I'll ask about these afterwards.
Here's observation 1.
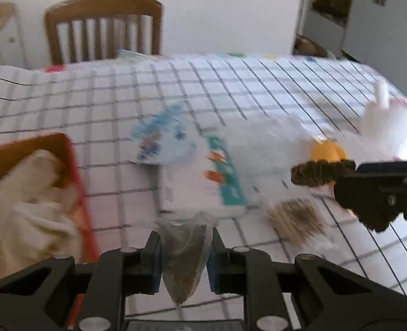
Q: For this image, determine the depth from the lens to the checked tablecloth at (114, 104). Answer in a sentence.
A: The checked tablecloth at (114, 104) sits 447 mm from the camera.
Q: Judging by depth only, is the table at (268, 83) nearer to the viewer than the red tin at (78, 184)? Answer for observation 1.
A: No
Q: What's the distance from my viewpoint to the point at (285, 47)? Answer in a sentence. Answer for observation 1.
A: The depth at the point at (285, 47) is 1419 mm.
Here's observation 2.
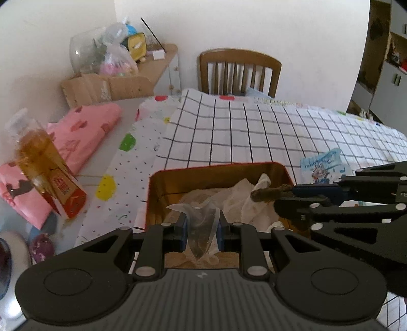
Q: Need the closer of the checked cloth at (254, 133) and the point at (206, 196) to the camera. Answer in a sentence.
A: Of the two, the checked cloth at (254, 133) and the point at (206, 196), the one nearest the camera is the point at (206, 196).
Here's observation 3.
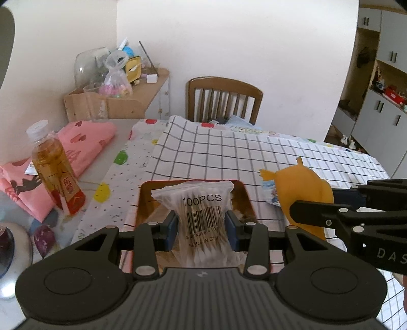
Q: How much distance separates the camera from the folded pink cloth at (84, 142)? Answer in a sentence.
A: The folded pink cloth at (84, 142) sits 456 mm from the camera.
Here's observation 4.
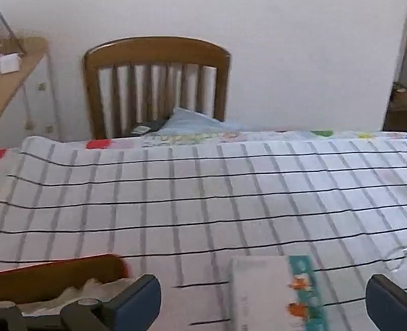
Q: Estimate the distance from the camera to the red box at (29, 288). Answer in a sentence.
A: Looking through the camera, the red box at (29, 288) is about 314 mm away.
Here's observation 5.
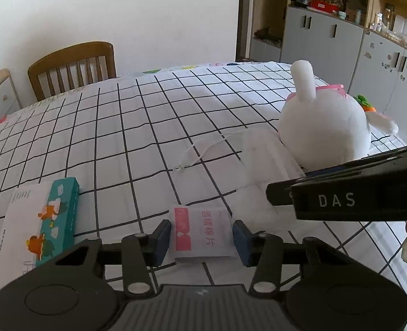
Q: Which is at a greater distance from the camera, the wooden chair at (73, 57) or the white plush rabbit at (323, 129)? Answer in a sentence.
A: Between the wooden chair at (73, 57) and the white plush rabbit at (323, 129), the more distant from the lens is the wooden chair.
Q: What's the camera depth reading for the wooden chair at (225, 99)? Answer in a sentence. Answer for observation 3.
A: Measured from the camera, the wooden chair at (225, 99) is 1134 mm away.
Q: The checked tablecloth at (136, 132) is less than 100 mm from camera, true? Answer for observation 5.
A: No
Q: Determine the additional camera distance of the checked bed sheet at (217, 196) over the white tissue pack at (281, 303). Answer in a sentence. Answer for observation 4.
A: Along the optical axis, the checked bed sheet at (217, 196) is offset behind the white tissue pack at (281, 303) by 172 mm.
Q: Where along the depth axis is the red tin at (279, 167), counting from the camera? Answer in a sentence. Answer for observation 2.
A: The estimated depth of the red tin at (279, 167) from the camera is 242 mm.
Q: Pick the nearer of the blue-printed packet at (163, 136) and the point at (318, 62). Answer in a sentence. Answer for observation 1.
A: Depth-wise, of the blue-printed packet at (163, 136) and the point at (318, 62), the nearer is the blue-printed packet at (163, 136).
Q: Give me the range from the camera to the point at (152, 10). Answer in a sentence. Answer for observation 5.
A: From the lens, the point at (152, 10) is about 821 mm away.
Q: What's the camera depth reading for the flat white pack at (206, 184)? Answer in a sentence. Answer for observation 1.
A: Seen from the camera, the flat white pack at (206, 184) lies at a depth of 312 mm.
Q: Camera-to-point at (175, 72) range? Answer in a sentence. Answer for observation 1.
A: The depth at the point at (175, 72) is 536 mm.
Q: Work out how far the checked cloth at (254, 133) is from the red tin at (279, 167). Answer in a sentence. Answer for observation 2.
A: The real-world distance between the checked cloth at (254, 133) and the red tin at (279, 167) is approximately 167 mm.
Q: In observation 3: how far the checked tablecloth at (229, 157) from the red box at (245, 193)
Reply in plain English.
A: Straight-line distance, the checked tablecloth at (229, 157) to the red box at (245, 193): 184 mm.
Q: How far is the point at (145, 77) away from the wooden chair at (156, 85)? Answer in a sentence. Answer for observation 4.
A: The distance of the point at (145, 77) from the wooden chair at (156, 85) is about 47 mm.
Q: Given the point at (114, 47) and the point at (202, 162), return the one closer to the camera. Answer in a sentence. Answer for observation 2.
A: Of the point at (202, 162) and the point at (114, 47), the one nearer the lens is the point at (202, 162).
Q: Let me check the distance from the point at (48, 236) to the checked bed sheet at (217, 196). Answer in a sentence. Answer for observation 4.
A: Taking depth into account, the point at (48, 236) and the checked bed sheet at (217, 196) are 221 mm apart.
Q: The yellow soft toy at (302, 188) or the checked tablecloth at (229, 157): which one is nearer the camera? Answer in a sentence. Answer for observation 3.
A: Of the yellow soft toy at (302, 188) and the checked tablecloth at (229, 157), the lower depth value goes to the yellow soft toy.
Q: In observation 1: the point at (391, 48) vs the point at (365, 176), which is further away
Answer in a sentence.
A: As for the point at (391, 48) and the point at (365, 176), the farther away is the point at (391, 48).
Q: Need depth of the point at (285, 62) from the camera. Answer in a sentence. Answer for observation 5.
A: The camera sees the point at (285, 62) at a depth of 2181 mm.
